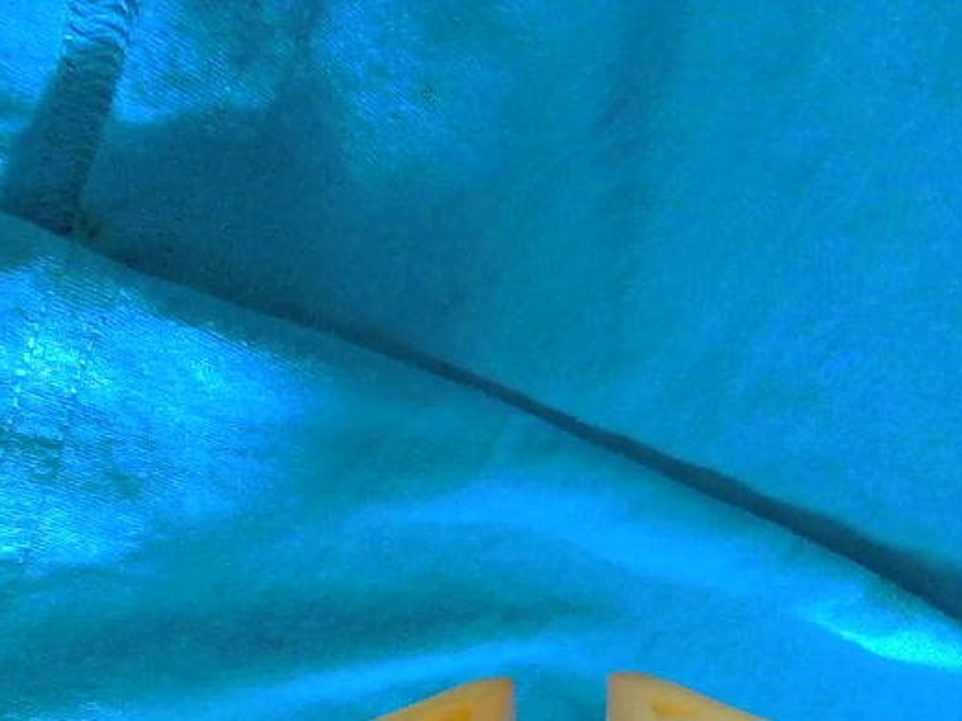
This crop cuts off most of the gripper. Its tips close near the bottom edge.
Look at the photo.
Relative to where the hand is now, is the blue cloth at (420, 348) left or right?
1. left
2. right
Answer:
1. left
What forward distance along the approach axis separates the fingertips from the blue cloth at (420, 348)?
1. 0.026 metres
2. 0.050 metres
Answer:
2. 0.050 metres
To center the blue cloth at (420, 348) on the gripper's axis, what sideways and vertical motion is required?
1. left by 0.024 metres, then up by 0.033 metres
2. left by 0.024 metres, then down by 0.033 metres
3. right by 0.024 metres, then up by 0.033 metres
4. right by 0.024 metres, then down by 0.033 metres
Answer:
1. left by 0.024 metres, then up by 0.033 metres
